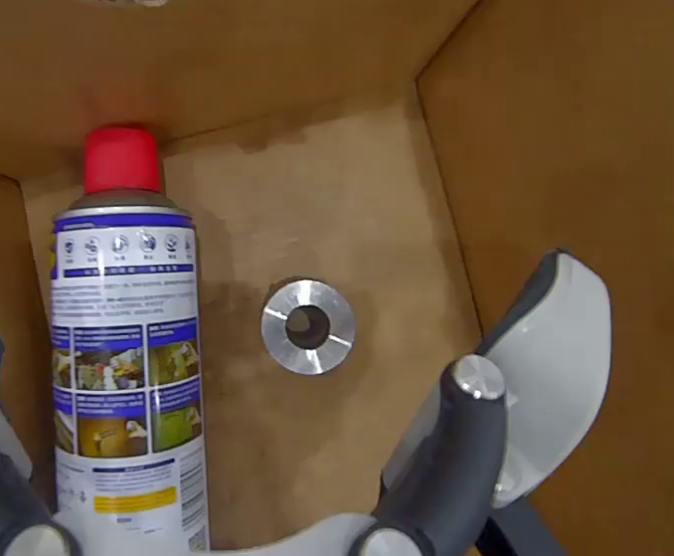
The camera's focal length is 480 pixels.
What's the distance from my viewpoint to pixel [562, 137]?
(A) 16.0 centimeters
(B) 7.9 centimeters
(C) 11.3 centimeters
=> A
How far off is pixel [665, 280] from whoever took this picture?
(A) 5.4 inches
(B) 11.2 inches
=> A
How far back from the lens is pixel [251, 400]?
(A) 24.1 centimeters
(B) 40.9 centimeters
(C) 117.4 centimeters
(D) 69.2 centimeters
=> A
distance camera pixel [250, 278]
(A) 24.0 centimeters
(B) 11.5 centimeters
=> A
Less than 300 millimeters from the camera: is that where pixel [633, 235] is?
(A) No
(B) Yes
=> B
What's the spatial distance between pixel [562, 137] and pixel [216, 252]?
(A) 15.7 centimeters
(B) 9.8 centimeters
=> A
